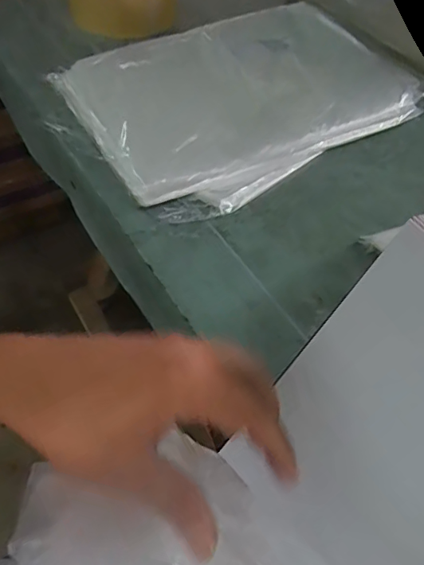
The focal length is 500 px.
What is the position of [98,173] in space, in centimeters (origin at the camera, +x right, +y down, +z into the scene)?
(-10.5, -10.0, 46.0)

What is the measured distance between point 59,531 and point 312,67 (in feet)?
1.661

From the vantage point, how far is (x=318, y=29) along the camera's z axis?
23.94 inches

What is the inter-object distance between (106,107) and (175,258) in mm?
188

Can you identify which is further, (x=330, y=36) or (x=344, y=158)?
(x=330, y=36)

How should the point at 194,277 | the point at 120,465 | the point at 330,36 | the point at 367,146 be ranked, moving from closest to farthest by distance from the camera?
the point at 120,465 < the point at 194,277 < the point at 367,146 < the point at 330,36

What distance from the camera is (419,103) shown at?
54.8 cm

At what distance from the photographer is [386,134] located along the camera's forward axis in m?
0.527

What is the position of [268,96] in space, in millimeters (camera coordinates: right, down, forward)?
(58, -194, 516)

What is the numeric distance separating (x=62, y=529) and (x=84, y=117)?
358 mm

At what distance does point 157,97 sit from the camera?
499 millimetres

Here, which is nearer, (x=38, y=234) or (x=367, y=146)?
(x=367, y=146)

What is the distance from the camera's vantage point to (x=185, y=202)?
0.435m

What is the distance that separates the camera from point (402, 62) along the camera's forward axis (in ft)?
1.977

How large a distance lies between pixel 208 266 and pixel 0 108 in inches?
41.15

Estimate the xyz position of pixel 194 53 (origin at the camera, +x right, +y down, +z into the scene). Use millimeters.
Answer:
(-21, -263, 565)

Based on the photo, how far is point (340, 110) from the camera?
51.7cm

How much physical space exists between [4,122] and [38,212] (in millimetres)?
294

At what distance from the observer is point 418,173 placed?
1.611ft

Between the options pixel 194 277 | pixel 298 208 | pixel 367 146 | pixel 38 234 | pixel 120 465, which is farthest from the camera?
pixel 38 234

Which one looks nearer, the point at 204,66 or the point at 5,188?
the point at 204,66

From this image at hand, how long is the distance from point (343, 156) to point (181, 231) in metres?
0.193

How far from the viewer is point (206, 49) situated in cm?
57.0
